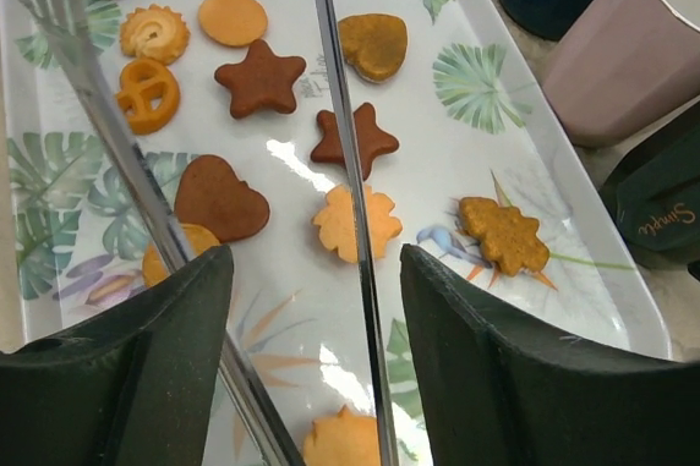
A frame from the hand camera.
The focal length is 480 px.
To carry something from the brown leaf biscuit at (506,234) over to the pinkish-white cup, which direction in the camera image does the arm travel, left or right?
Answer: right
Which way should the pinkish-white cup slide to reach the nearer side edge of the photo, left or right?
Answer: right
